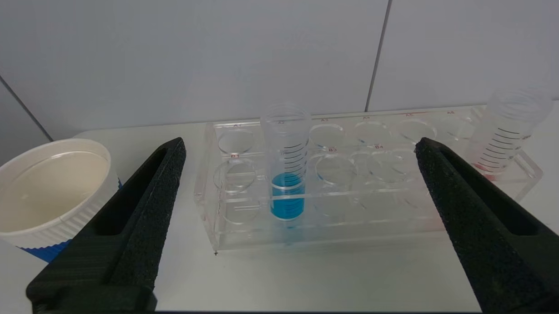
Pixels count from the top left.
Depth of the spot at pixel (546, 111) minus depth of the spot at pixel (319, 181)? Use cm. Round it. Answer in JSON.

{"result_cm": 14}

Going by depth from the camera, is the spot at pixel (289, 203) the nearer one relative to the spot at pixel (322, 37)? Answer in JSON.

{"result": true}

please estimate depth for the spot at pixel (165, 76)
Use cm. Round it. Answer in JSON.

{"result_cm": 32}

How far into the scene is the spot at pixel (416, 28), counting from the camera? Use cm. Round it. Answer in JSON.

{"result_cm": 30}

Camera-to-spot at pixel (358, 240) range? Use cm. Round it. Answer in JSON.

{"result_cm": 26}

